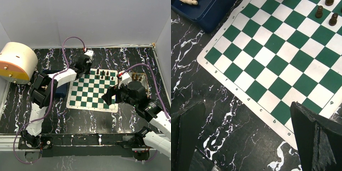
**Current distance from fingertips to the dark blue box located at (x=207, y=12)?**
About 30.5 cm

